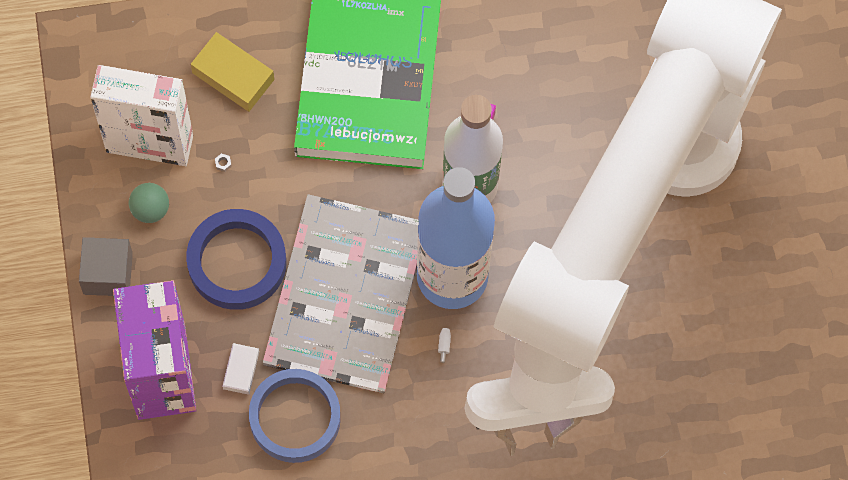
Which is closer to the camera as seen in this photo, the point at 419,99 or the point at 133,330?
the point at 133,330

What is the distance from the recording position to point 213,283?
2918 millimetres

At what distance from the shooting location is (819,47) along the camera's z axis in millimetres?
3034

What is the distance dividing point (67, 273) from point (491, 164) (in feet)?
1.542

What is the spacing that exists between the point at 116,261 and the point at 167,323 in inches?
6.47

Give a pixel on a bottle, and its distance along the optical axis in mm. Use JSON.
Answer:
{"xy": [454, 242], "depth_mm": 2746}

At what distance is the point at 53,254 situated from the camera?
390.8 cm

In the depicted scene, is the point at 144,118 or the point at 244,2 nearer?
the point at 144,118

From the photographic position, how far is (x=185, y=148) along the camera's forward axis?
2949 millimetres

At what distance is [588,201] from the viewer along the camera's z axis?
261.9 centimetres

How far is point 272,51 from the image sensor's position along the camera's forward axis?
9.924 ft

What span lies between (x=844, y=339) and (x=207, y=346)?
670 mm

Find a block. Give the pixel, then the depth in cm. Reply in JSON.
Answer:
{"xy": [104, 265], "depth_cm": 289.8}

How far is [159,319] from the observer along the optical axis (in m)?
2.762

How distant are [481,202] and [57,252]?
1.295 metres

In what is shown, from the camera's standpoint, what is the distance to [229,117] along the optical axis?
300.1 cm

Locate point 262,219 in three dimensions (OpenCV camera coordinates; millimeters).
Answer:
(-170, -22, 2941)

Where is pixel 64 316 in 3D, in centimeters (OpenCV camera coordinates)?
(-50.1, 10.6, 388.0)
